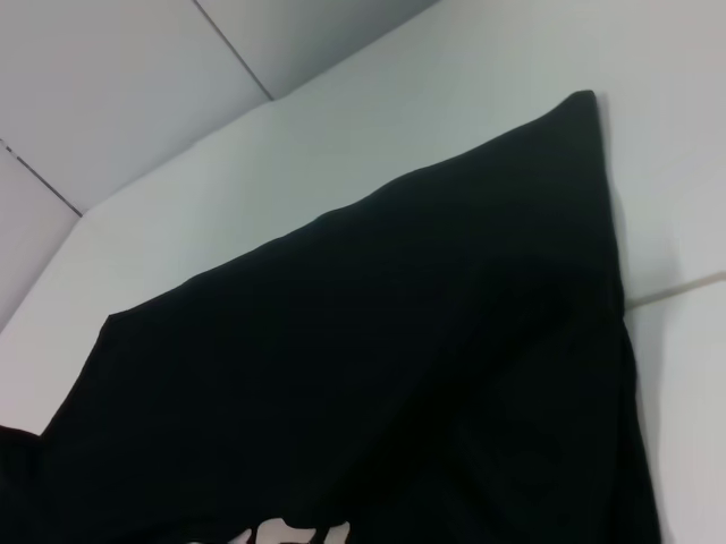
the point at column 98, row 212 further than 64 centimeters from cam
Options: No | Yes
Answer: Yes
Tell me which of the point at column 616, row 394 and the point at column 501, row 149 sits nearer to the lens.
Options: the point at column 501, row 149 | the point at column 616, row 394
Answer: the point at column 616, row 394
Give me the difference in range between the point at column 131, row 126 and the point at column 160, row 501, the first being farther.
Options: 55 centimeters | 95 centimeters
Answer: 55 centimeters
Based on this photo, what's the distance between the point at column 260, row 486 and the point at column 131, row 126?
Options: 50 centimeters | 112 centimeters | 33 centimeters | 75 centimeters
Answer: 75 centimeters
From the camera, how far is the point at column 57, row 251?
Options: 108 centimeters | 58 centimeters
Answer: 108 centimeters
